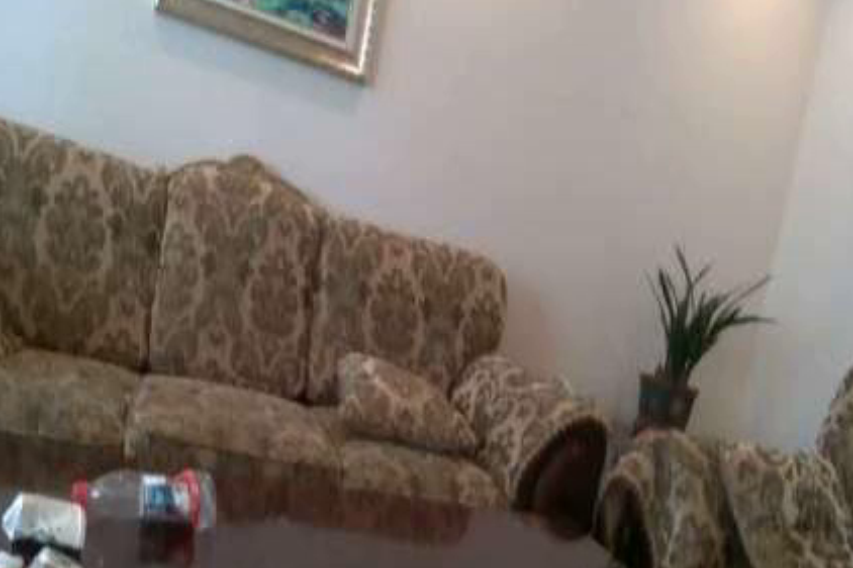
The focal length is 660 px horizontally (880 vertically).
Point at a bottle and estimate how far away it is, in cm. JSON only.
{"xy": [182, 498], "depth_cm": 109.5}
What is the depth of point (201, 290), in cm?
232.9
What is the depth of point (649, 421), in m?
2.96
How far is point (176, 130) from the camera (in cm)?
256.3
